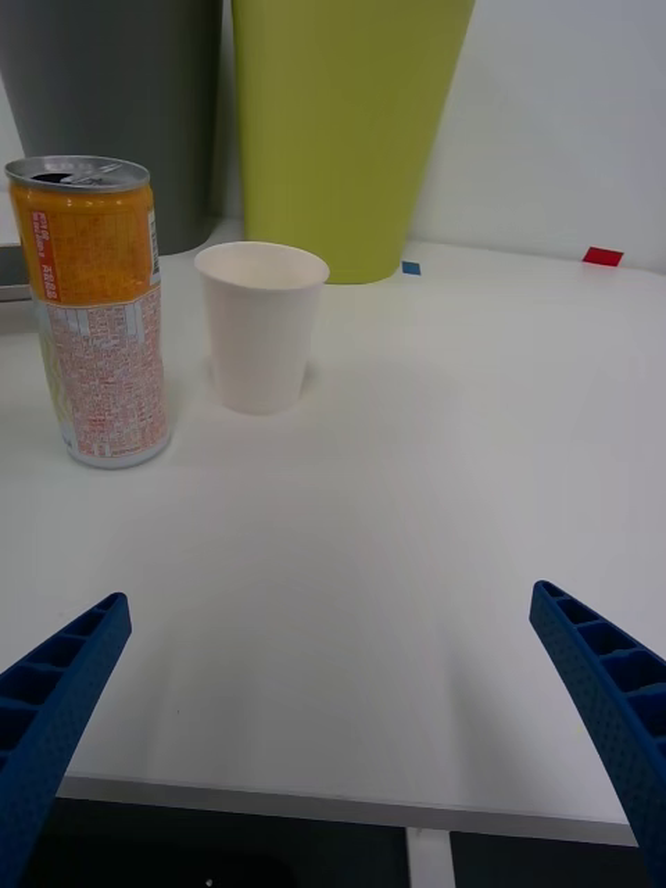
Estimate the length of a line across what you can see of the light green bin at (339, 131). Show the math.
Actual span ≈ 16.6 cm
Opposite edges: (240, 141), (432, 141)
Span in pixels = 432 − 240 = 192 px
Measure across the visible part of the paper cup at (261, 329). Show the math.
Actual span ≈ 9.9 cm
Opposite edges: (261, 243), (261, 412)
Span in pixels = 412 − 243 = 169 px
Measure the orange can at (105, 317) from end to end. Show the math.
Actual span ≈ 13.8 cm
Opposite edges: (73, 156), (135, 463)
Span in pixels = √((135 − 73)² + (463 − 156)²) = 313 px
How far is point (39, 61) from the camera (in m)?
0.404
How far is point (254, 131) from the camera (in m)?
0.450
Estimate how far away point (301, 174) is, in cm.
44.8
